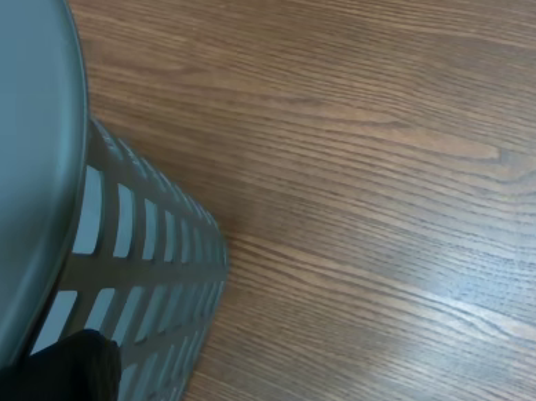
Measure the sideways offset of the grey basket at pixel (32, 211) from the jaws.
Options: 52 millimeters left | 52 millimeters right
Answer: 52 millimeters left
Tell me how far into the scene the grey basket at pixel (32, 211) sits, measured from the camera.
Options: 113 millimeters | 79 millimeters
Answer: 79 millimeters
